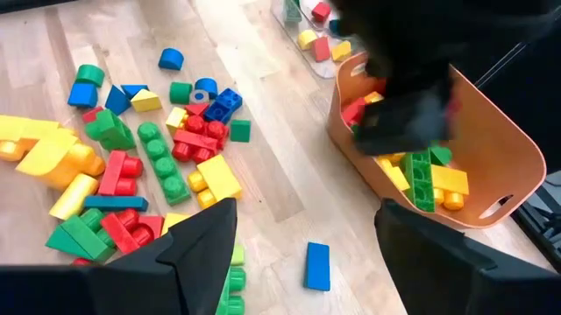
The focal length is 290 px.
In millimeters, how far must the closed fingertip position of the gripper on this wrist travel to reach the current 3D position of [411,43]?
149

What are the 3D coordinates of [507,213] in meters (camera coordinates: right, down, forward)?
(0.260, 0.063, 0.323)

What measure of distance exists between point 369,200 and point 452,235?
0.378m

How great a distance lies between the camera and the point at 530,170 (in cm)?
37.2

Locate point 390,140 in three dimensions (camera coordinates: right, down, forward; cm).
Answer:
(7.0, -1.2, 18.3)

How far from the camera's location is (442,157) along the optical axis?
1.501ft

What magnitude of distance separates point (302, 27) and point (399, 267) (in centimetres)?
53.3

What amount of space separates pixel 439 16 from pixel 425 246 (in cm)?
16.6

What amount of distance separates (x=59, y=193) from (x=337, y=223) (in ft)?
1.284

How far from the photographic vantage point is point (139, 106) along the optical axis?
1.450 ft

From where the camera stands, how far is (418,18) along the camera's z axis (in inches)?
7.11

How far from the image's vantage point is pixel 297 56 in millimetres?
555

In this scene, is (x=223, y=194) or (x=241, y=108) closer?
(x=223, y=194)

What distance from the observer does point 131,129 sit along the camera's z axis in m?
0.439

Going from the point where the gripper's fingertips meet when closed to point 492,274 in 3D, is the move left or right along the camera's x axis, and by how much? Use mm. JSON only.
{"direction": "right", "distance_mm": 32}

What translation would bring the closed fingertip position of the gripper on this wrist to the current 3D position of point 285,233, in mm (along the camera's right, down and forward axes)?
(-6, 86, 291)

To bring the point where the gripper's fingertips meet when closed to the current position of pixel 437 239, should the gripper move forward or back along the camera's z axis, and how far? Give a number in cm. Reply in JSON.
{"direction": "back", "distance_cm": 3.7}

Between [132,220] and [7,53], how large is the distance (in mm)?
391

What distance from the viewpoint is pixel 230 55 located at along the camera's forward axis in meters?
0.534

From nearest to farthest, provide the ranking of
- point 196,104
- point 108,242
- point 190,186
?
point 108,242 < point 190,186 < point 196,104

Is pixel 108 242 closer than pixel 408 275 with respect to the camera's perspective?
No

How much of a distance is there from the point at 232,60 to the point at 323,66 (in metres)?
0.173

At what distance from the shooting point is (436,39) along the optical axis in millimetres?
187

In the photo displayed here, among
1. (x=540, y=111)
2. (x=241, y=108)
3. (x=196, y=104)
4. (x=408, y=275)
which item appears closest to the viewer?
(x=408, y=275)

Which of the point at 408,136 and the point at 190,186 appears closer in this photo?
the point at 408,136

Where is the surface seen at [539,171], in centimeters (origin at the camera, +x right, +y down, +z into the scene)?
(33.2, 1.5, 36.2)

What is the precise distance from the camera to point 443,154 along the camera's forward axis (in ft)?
1.511
